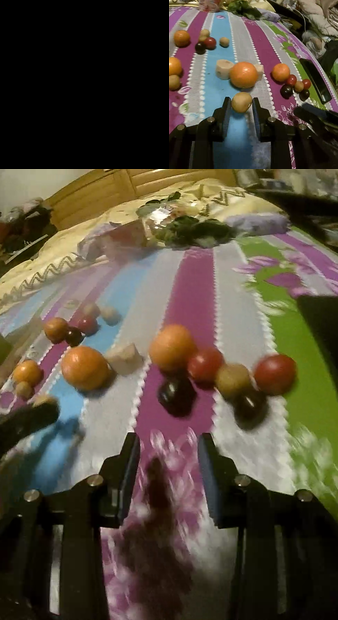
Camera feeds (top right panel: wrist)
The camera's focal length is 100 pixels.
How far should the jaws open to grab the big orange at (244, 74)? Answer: 44 mm
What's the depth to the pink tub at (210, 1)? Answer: 327 mm
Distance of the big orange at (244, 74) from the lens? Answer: 145 mm
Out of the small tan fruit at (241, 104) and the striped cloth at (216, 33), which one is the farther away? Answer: the striped cloth
